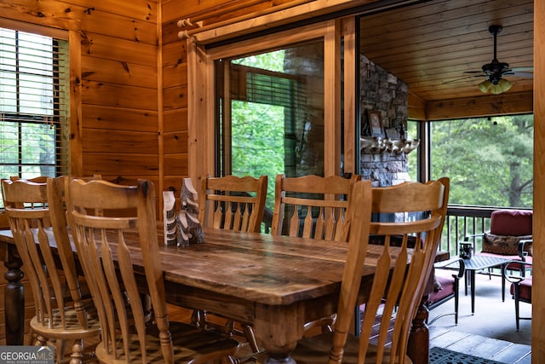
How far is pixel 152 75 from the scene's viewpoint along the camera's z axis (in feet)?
14.7

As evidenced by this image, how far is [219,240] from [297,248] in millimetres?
409

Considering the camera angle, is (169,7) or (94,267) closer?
(94,267)

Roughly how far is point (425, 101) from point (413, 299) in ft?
22.8

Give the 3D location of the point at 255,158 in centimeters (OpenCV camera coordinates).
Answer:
(-12, -17, 394)

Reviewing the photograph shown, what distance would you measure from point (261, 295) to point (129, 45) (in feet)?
11.2

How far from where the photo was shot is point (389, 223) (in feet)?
4.94

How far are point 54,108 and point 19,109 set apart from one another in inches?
10.6

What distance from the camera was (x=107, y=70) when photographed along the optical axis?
4203 millimetres

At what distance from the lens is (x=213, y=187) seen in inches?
120

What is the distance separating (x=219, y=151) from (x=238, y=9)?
1.05 metres

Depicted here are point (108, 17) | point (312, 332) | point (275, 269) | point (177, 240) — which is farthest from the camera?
point (108, 17)

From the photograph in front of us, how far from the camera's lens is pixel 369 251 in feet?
6.87

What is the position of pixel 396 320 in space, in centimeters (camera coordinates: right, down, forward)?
(38, 42, 167)

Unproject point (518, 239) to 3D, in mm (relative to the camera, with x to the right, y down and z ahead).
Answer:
(2711, 630, 6023)

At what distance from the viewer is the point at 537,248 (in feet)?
8.13

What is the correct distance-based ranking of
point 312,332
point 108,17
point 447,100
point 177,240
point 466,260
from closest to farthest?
point 177,240 → point 312,332 → point 108,17 → point 466,260 → point 447,100

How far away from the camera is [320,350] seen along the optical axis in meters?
1.92

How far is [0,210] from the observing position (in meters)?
3.66

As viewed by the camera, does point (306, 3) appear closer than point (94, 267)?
No

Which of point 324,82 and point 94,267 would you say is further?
point 324,82

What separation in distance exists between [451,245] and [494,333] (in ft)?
16.6

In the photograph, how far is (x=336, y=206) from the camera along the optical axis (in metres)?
2.61
